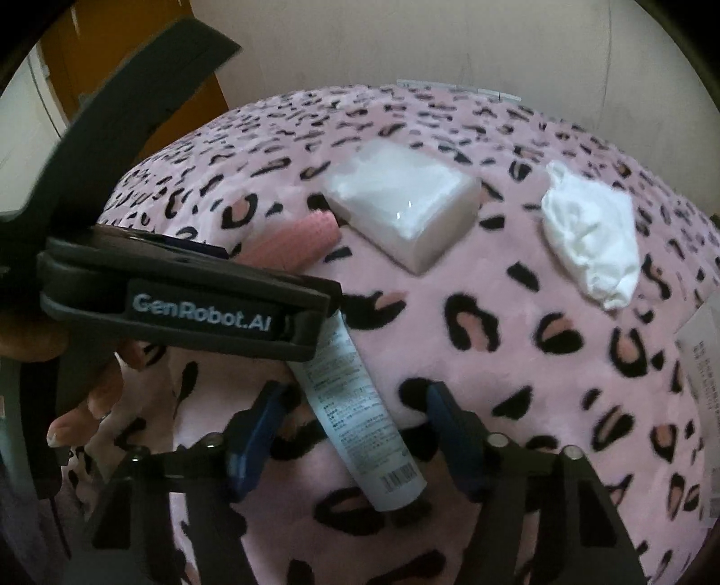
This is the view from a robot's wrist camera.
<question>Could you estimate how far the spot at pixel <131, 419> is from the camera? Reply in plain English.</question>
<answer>Looks like 129mm.</answer>
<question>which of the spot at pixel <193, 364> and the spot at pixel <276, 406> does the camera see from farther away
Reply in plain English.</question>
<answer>The spot at pixel <193, 364>, by depth.</answer>
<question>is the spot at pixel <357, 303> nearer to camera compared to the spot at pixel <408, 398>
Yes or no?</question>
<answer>no</answer>
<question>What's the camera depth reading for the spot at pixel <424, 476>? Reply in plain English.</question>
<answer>Roughly 100mm.</answer>
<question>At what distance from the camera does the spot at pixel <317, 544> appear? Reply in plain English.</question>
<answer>88mm, roughly.</answer>
